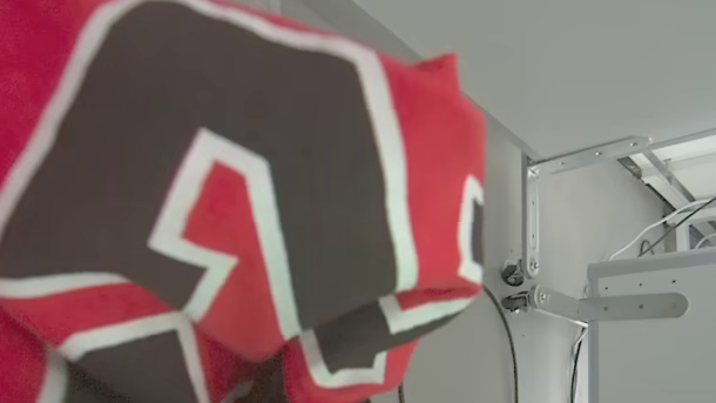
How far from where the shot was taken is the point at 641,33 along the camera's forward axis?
0.720 meters

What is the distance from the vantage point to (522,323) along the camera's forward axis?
953mm

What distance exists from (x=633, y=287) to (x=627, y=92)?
32.7cm

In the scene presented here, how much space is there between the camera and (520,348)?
3.058 feet

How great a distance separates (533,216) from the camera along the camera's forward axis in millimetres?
966

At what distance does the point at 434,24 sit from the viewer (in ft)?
2.323

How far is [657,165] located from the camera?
1.380 meters

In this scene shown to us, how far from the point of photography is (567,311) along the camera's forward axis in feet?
3.232

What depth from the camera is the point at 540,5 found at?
0.680m

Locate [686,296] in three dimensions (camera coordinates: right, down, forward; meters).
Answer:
(0.497, 0.147, 0.921)

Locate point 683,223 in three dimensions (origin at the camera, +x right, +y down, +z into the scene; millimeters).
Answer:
(813, 61, 1539)

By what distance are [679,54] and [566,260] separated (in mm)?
417

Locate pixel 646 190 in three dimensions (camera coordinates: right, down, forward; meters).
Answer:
(0.692, -0.020, 1.488)

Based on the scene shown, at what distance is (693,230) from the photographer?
1.555 meters
